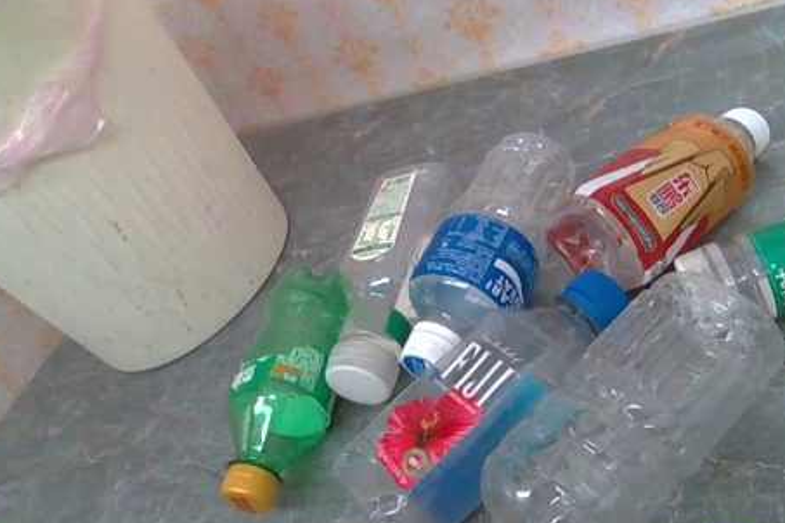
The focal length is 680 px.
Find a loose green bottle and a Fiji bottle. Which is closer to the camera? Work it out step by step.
Loose green bottle: at (285, 380), depth ≈ 38.2 cm
Fiji bottle: at (453, 421), depth ≈ 30.2 cm
Depths: 30.2 < 38.2
Closer: Fiji bottle
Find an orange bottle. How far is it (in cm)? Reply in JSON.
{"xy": [661, 186], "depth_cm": 32.5}
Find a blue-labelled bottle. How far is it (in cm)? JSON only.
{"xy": [479, 257], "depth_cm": 35.8}
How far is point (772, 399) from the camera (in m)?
0.287
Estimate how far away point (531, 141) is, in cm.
39.9
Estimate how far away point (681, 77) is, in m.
0.462
